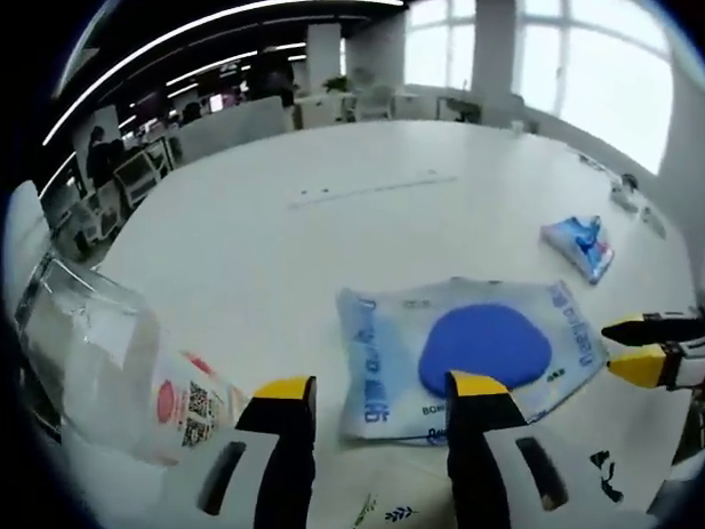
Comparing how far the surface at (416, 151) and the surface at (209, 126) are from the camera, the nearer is the surface at (416, 151).
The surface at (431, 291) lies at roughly 18.9 cm from the camera.
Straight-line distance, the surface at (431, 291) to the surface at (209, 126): 99.3 cm.
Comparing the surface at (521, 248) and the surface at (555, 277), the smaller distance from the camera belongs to the surface at (555, 277).
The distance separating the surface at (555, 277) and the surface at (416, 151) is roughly 42.0 cm.
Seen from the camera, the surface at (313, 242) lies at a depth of 26.7 cm.
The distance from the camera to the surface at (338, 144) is 57.4 cm.
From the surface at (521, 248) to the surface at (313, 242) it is 24.8 cm.
